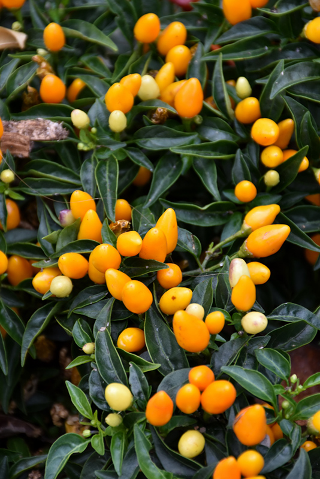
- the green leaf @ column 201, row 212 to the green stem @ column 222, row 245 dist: 1.8 centimetres
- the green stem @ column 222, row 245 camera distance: 28.3 centimetres
